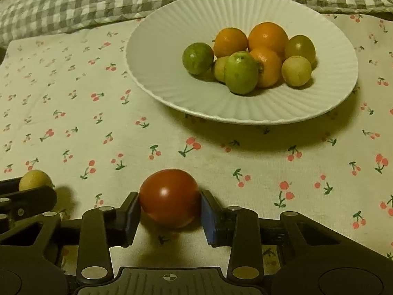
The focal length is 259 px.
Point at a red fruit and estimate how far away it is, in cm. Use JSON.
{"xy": [169, 197], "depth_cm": 12.7}
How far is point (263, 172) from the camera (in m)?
0.173
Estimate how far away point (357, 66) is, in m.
0.171
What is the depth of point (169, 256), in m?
0.150
